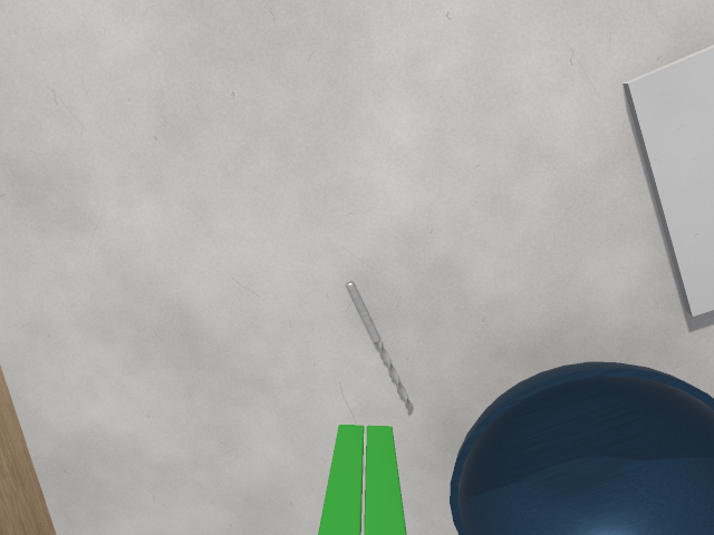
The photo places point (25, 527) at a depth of 1.209 metres.
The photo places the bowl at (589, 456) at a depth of 0.221 metres.
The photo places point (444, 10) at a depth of 0.173 metres.
